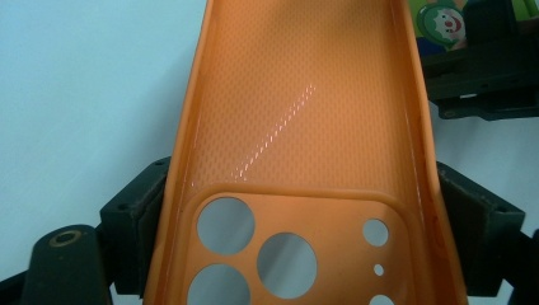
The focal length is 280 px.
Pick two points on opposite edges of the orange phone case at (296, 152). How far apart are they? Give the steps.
Actual size ≈ 7.5 cm
Edge pixels: (173, 152), (434, 152)
Size in pixels = 434 - 173 = 261 px
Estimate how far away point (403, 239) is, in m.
0.079
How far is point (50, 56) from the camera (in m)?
0.192
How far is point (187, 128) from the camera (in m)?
0.082
